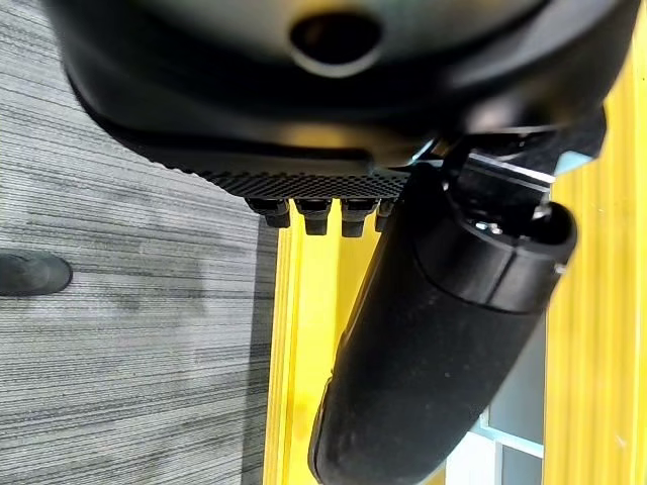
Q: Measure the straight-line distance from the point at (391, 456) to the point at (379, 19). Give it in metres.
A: That's roughly 0.102 m.
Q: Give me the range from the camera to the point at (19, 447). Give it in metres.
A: I'd say 0.421 m.
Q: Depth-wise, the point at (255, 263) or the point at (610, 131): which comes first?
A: It's the point at (610, 131).
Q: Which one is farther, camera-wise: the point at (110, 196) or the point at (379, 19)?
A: My answer is the point at (110, 196).
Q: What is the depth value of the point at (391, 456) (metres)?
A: That's 0.089 m.
